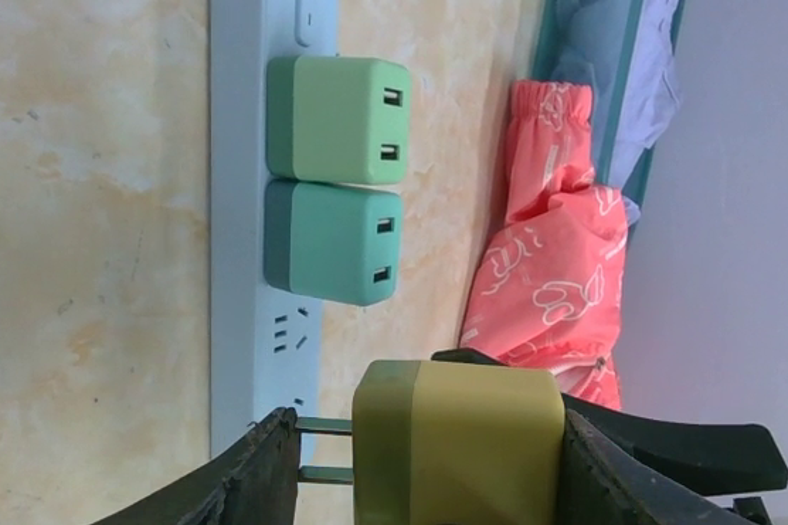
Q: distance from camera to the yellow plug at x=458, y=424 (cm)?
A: Roughly 13 cm.
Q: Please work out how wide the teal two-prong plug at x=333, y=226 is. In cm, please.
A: Roughly 5 cm.
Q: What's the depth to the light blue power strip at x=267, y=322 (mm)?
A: Roughly 244 mm.
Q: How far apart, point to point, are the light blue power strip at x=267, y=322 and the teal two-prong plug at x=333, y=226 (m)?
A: Roughly 0.05 m.
